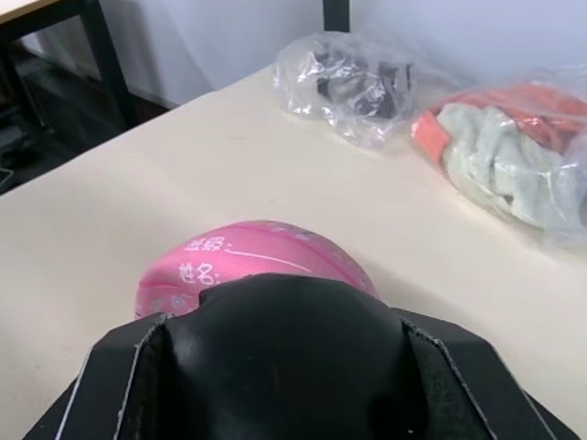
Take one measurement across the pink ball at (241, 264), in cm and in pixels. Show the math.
Real size ≈ 14.2 cm
Edges: (144, 274), (348, 254)
Apparent size = √((348 - 144)² + (274 - 254)²) = 205 px
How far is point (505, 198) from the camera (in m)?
0.49
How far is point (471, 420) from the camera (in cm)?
6.5
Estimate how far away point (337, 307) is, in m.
0.09
